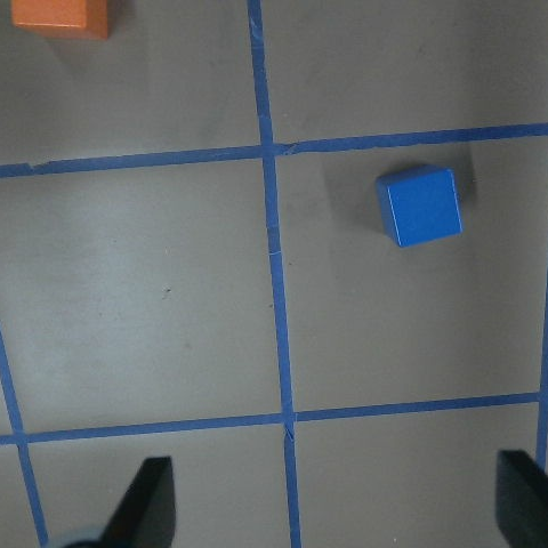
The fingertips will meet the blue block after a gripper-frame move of 0.080 metres to the right, 0.088 metres up and 0.240 metres forward.
